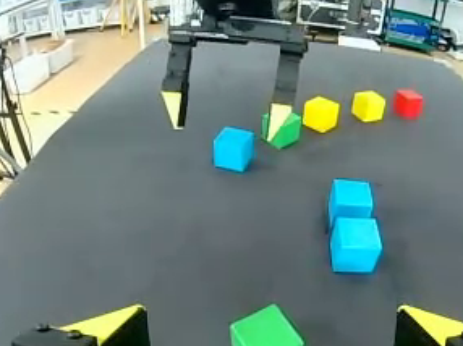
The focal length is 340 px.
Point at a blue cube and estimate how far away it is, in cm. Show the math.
Position in the image: (355, 235)
Edge pixels: (356, 219), (356, 272)
Apparent size = 272 − 219 = 53 px
Physical size ≈ 3.9 cm
Distance = focal length × physical size ÷ apparent size = 340 × 3.9 ÷ 53 = 25.0 cm
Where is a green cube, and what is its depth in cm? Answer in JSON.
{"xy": [264, 340], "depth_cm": 16.9}
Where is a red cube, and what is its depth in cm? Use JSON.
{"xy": [408, 102], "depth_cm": 44.3}
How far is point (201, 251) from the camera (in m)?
0.252
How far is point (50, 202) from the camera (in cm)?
27.4
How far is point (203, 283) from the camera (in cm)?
22.9
